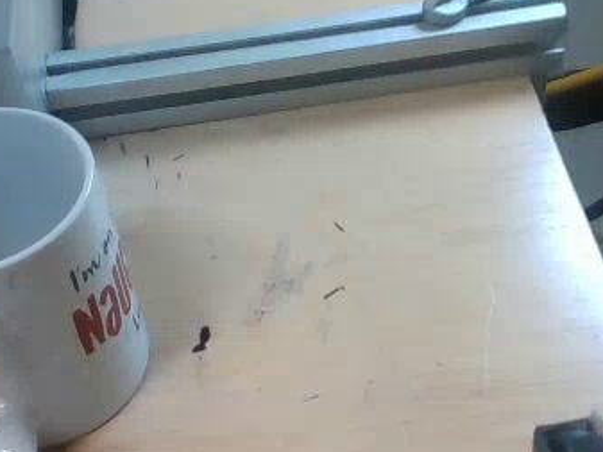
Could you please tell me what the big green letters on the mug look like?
The big letters on the mug are actually red rather than green.

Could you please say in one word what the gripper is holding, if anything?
Nothing

depth from camera for point (197, 438)
Use millimetres. A rough figure will do. Digits only.
394

Which sits further from the lens, the rail at (308, 47) or point (52, 209)?
rail at (308, 47)

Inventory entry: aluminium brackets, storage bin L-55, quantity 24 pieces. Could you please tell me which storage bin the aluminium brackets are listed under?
The aluminium brackets are listed under storage bin L-55.

Given the mug at (4, 279) and the table at (398, 315), return the one closer to the camera.
mug

What's the distance to point (314, 259) from the camera position in millimetres? A rough figure will do. Digits only.
452

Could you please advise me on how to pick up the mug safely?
Please grip it gently but firmly and keep it upright, in case there is anything inside.

